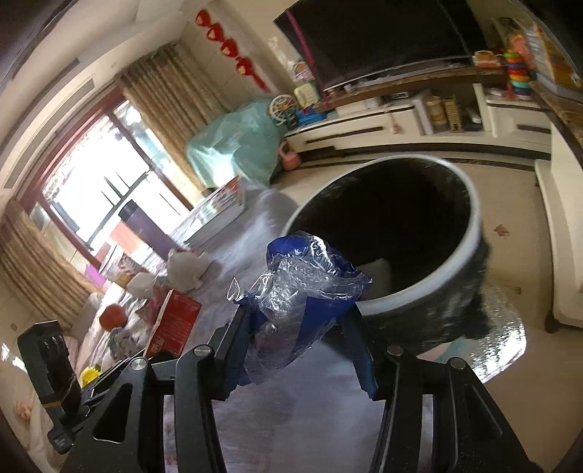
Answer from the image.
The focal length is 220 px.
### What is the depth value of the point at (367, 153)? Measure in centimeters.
Approx. 136.0 cm

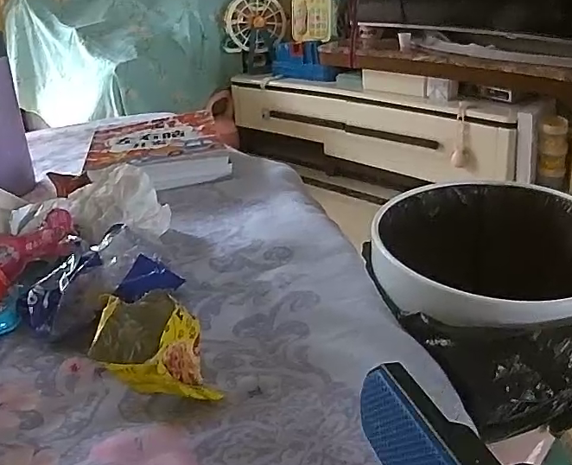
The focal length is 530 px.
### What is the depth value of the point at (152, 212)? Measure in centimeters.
Approx. 41.4 cm

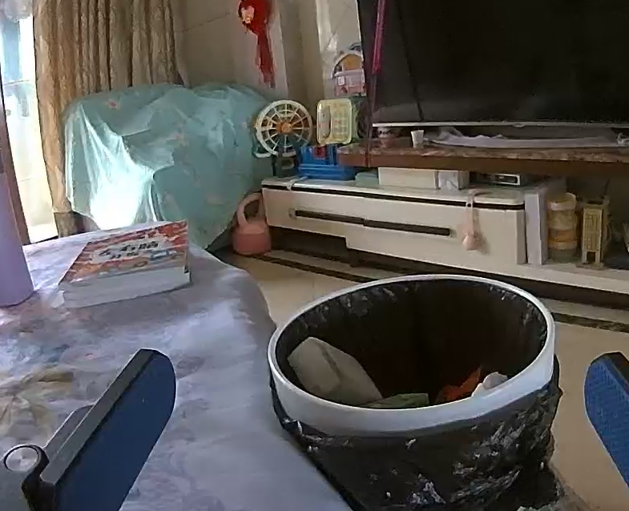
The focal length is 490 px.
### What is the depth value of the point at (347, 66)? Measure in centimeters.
Approx. 198.7 cm

